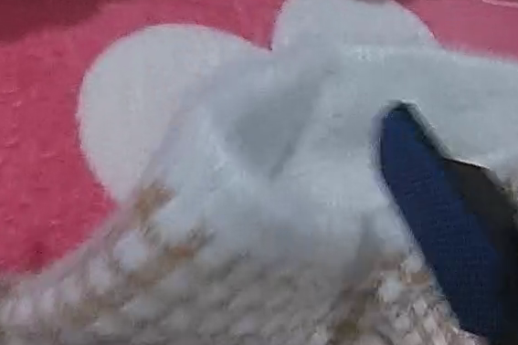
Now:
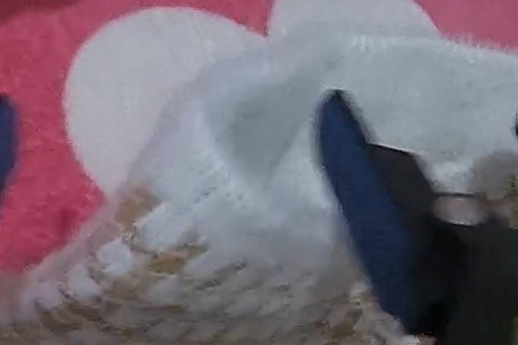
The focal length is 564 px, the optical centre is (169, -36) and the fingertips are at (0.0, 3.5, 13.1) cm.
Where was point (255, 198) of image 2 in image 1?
[257, 190]
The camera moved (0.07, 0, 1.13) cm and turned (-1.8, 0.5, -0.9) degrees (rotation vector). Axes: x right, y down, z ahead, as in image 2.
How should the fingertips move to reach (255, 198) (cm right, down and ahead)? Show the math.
Same point in image 1: (257, 190)
Lens distortion: large, but it has little effect on this depth
With the camera's turn undone = (257, 190) rotated by (1.8, -0.5, 0.9) degrees = (248, 171)
Shift in y = 171 − 198 = -27 px
Pixels from centre = 171 − (-36) = 207 px
Depth = (focal length × move down − pixels from centre × move ahead) / shift = (564 × 0 − 207 × 1.13) / (-27) = (0 − 233.91) / (-27) = -233.91 / (-27) = 8.7 cm
Right of the camera ≈ 1.4 cm
Down from the camera ≈ 3.9 cm
From the fingertips = (right, down, depth) − fingertips = (1.4, 3.9, 8.7) − (0.0, 3.5, 13.1) = (1.4, 0.4, -4.4) cm
Would closing now pinch that exact spot? maybe
